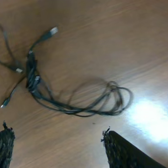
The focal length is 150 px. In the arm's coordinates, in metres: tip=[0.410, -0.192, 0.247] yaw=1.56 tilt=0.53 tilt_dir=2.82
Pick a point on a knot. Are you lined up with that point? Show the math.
Knot: pixel (31, 70)
Spot straight below the gripper: (42, 103)
Error right in the image ~ -0.027 m
Error up in the image ~ 0.075 m
Image right, in the arm's axes = (cos(yaw), sin(yaw)) = (cos(1.56), sin(1.56)) = (0.011, 1.000)
Image up, in the arm's axes = (-sin(yaw), cos(yaw)) = (-1.000, 0.011)
Move = error right * image right + error up * image up = -0.027 * (0.011, 1.000) + 0.075 * (-1.000, 0.011) = (-0.075, -0.026) m
New position = tip + move = (0.410, -0.192) + (-0.075, -0.026) = (0.335, -0.218) m
Distance to move = sqrt((-0.075)**2 + (-0.026)**2) = 0.079 m
Lined up (within 0.02 m)? 0.079 >= 0.02, so no
